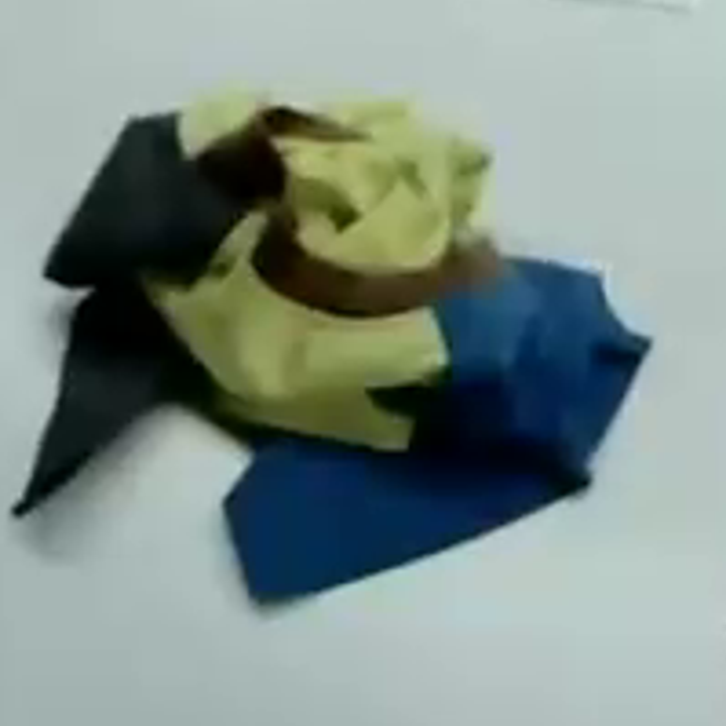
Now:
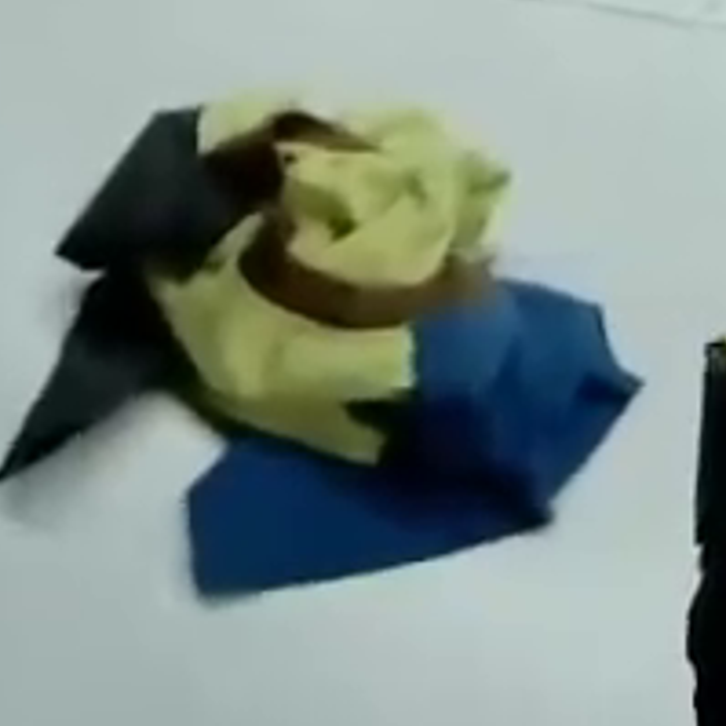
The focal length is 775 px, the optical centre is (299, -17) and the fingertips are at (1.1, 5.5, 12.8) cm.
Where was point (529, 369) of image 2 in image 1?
[546, 340]
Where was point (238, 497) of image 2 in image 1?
[275, 502]
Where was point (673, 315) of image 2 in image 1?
[662, 287]
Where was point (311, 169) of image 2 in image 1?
[309, 162]
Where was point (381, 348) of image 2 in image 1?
[402, 333]
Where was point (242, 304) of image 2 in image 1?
[255, 304]
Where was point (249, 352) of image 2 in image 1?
[268, 351]
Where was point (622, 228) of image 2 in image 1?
[600, 200]
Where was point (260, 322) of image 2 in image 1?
[276, 320]
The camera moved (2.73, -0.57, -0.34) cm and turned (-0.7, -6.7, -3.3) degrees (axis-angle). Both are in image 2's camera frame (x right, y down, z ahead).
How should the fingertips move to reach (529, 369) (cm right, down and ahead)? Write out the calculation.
In image 1: (546, 340)
Lens distortion: noticeable, but triangulation still works here
Corrected for the turn = (546, 340) rotated by (0.7, 6.7, 3.3) degrees = (626, 361)
Parallax in x = 626 - 529 = 97 px
Pixels from centre = 626 - 299 = 327 px
Depth = (focal length * move right - pixels from centre * move ahead) / parallax = (775 * 2.73 - 327 * (-0.34)) / 97 = (2115.75 - (-111.18)) / 97 = 2226.93 / 97 = 23.0 cm
Right of the camera ≈ 7.7 cm
Down from the camera ≈ 13.0 cm
From the fingertips = (right, down, depth) - fingertips = (7.7, 13.0, 23.0) - (1.1, 5.5, 12.8) = (6.6, 7.5, 10.2) cm
Between the fingers? no
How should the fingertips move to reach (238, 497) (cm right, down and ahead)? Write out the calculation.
In image 1: (275, 502)
Lens distortion: noticeable, but triangulation still works here
Corrected for the turn = (275, 502) rotated by (0.7, 6.7, 3.3) degrees = (336, 489)
Parallax in x = 336 - 238 = 98 px
Pixels from centre = 336 - 299 = 37 px
Depth = (focal length * move right - pixels from centre * move ahead) / parallax = (775 * 2.73 - 37 * (-0.34)) / 98 = (2115.75 - (-12.58)) / 98 = 2128.33 / 98 = 21.7 cm
Right of the camera ≈ -2.0 cm
Down from the camera ≈ 17.2 cm
From the fingertips = (right, down, depth) - fingertips = (-2.0, 17.2, 21.7) - (1.1, 5.5, 12.8) = (-3.1, 11.7, 8.9) cm
Between the fingers? no
